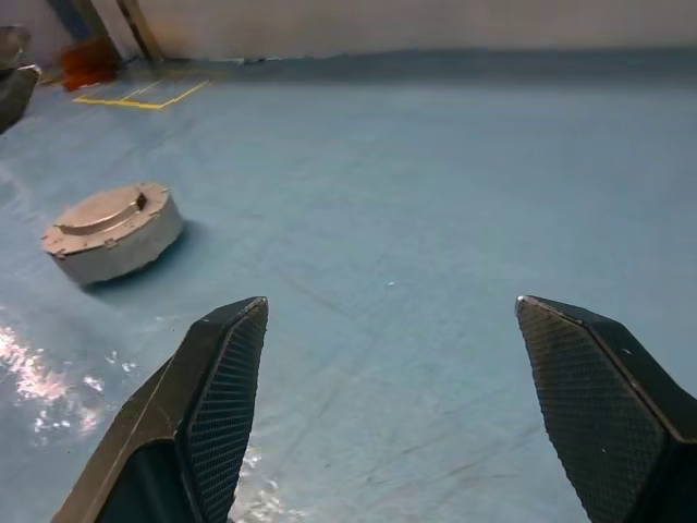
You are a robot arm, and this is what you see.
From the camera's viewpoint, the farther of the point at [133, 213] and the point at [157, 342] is the point at [133, 213].
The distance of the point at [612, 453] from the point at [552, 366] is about 2.2 centimeters.
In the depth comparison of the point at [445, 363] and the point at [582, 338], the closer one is the point at [582, 338].
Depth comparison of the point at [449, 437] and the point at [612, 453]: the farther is the point at [449, 437].
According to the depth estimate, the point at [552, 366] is 8.8 centimeters from the camera.
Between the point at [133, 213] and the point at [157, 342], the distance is 11.6 centimeters.
